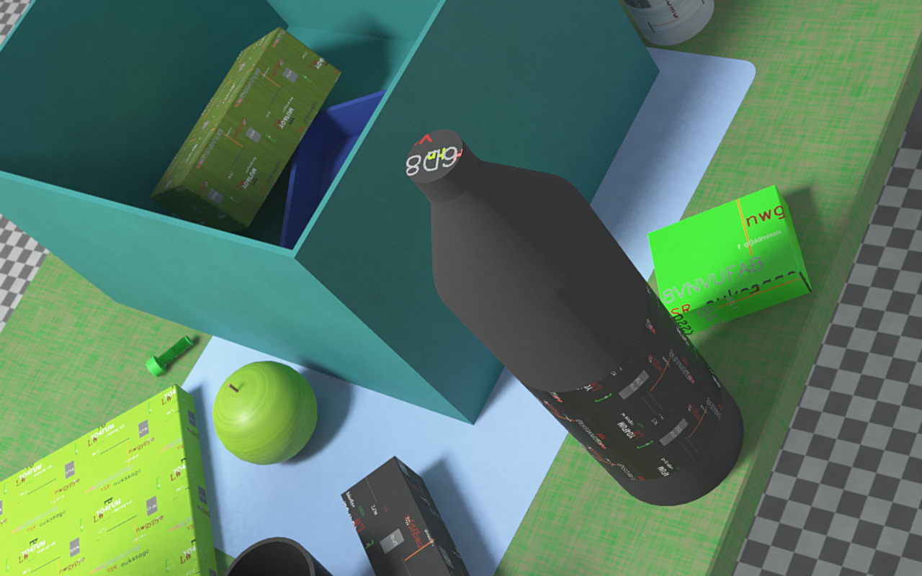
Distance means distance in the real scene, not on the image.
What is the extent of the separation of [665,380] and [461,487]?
0.219 metres

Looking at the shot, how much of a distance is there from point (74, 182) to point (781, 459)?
1062 millimetres

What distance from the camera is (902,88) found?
3.096 ft

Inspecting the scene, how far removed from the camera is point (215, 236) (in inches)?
33.48

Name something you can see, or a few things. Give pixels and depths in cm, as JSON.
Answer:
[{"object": "box", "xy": [729, 261], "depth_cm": 90.3}]

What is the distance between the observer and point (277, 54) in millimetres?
1125

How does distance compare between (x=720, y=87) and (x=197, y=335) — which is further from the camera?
(x=197, y=335)

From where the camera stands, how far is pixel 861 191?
3.010 ft

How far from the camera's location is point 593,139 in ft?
3.300

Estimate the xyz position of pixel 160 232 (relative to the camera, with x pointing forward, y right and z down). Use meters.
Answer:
(0.911, -0.192, -0.035)

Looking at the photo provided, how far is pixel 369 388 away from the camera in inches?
40.36

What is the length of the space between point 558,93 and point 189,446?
14.94 inches

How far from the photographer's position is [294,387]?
0.998 m

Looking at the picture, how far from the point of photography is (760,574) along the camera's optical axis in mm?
1796

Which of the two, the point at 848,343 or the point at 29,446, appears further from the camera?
the point at 848,343

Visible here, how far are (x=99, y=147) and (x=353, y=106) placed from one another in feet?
0.699

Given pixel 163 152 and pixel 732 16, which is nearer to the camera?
pixel 732 16

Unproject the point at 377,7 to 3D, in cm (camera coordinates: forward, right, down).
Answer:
(117.5, -6.8, -23.0)
